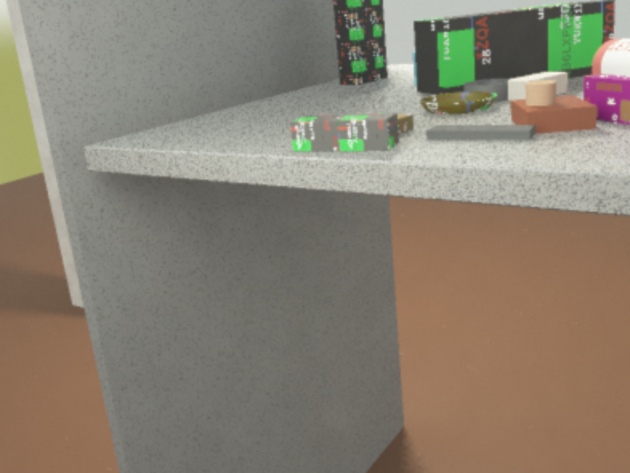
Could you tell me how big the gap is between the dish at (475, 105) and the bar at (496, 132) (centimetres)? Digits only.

9.7

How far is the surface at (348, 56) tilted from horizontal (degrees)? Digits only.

90

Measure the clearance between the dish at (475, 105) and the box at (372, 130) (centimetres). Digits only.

13.4

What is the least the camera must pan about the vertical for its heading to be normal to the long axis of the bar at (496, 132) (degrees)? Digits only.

28

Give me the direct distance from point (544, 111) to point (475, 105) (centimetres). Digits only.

13.4

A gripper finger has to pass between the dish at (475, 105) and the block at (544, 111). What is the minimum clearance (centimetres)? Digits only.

6.1

